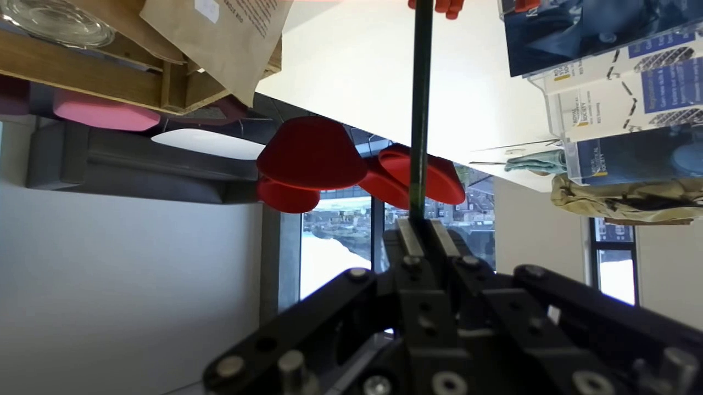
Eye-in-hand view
Does point column 351, row 97 appear closer to the camera than point column 349, row 145 in this picture?
Yes.

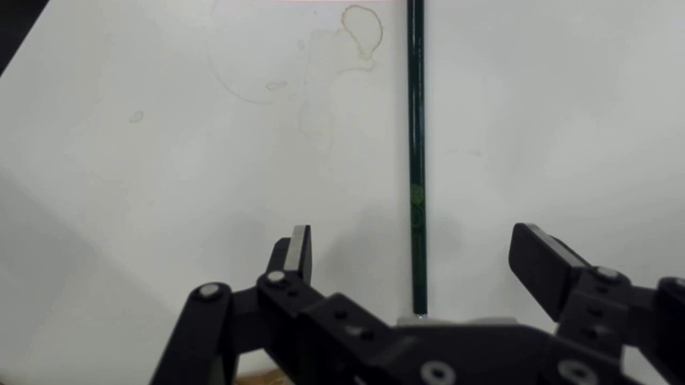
Does point column 375, row 356 appear closer to the camera than point column 539, row 193 in this picture?
Yes.

